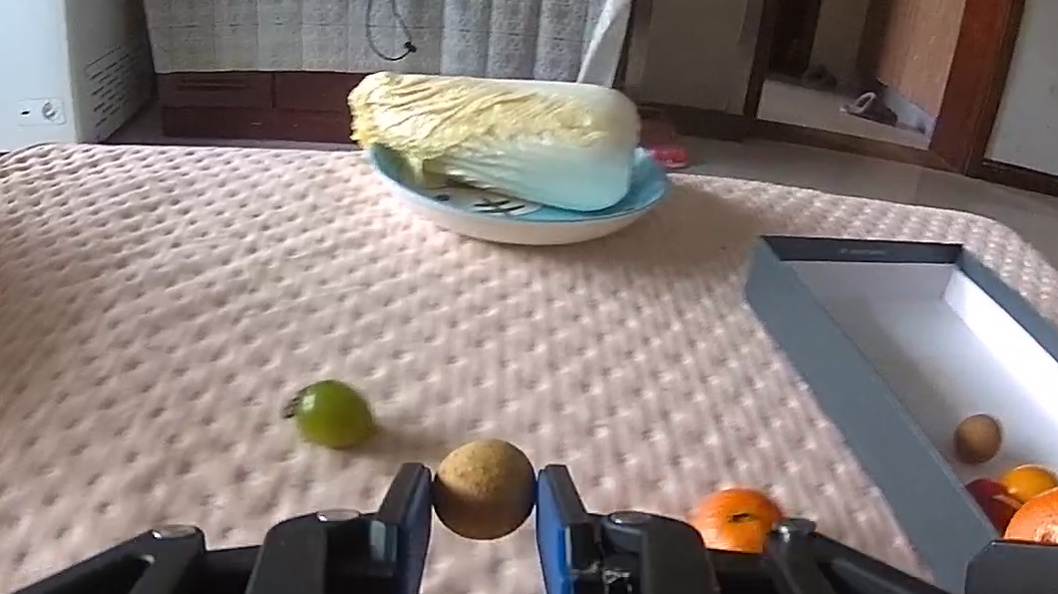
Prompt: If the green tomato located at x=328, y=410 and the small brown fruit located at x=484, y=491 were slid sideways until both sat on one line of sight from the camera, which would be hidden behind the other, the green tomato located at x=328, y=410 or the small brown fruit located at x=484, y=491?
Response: The green tomato.

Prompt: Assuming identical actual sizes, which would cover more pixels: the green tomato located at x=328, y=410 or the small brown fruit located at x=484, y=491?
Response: The small brown fruit.

